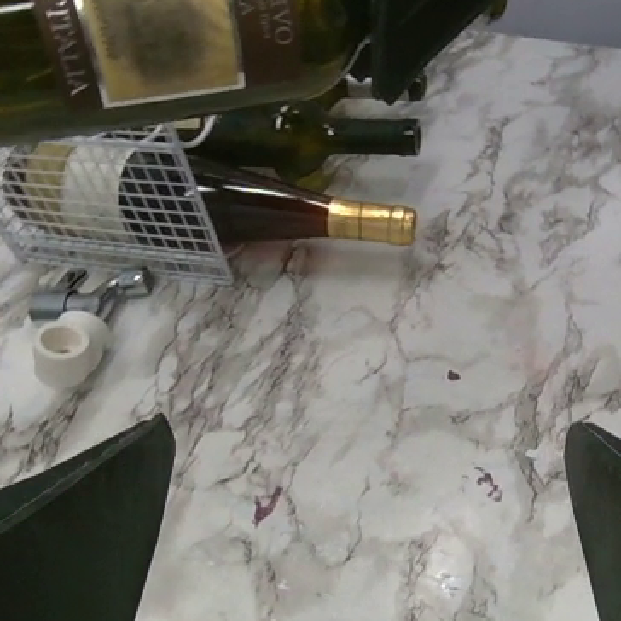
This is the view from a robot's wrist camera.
If this scene were split into depth-ordered layers for compositing, would the layer for the small white cylinder located at [70, 348] sit above the layer for the bottle located at [104, 24]?
Answer:
no
Which way should the gripper drift, right or left, to steer clear of the small white cylinder located at [70, 348]?
Answer:
right
After exchanging the two side halves of this picture, would the right half contain the small white cylinder located at [70, 348]?
Answer:
yes
Treated as a south-up map, would the bottle located at [104, 24] lie to the south of the small white cylinder located at [70, 348]?
Answer:
yes
